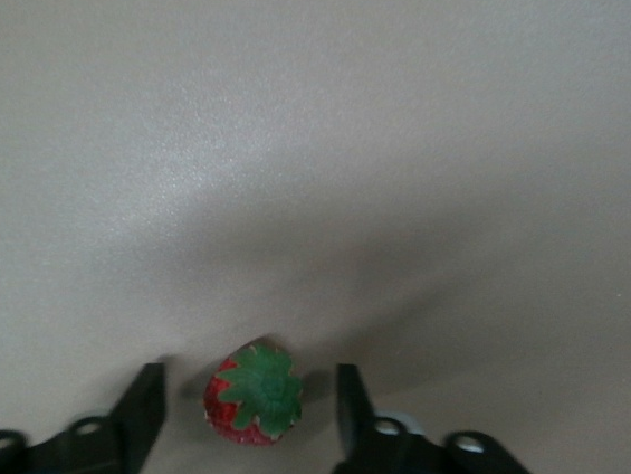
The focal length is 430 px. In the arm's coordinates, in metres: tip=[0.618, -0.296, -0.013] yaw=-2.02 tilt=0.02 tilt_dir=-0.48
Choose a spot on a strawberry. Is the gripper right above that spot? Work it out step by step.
Strawberry: pixel (252, 394)
Going straight down, the gripper lands at: (249, 384)
Gap right in the image ≈ 0.002 m
Gap up in the image ≈ 0.007 m (as if seen from straight overhead; perspective puts the point's pixel below the landing spot)
Image right, in the arm's axes = (cos(yaw), sin(yaw)) = (cos(-2.02), sin(-2.02)) = (-0.434, -0.901)
Image up, in the arm's axes = (-sin(yaw), cos(yaw)) = (0.901, -0.434)
Move = gap right × image right + gap up × image up = 0.002 × (-0.434, -0.901) + 0.007 × (0.901, -0.434) = (0.005, -0.005) m
Goal = tip + move = (0.618, -0.296) + (0.005, -0.005) = (0.623, -0.301) m
Length of the move = √(0.005² + (-0.005)²) = 0.007 m
Lined up (within 0.02 m)? 0.007 < 0.02, so yes
